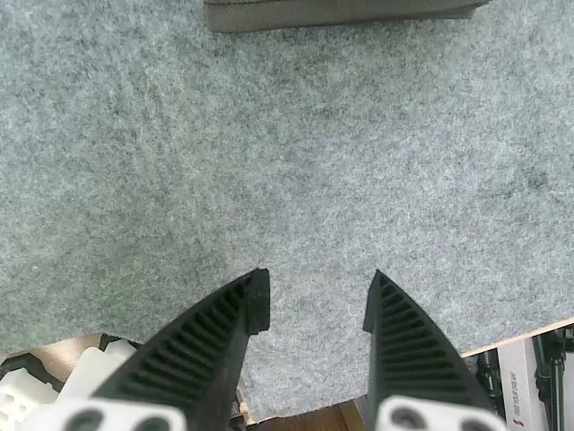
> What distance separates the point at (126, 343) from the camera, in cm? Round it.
It's 22 cm away.
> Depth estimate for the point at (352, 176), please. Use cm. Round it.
22 cm.
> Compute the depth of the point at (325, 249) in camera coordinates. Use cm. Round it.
Around 23 cm.
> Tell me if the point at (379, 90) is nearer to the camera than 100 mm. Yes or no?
no
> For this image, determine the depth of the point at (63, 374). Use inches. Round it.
Depth: 9 in.
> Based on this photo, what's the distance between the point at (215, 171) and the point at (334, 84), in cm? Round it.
Straight line: 8 cm.
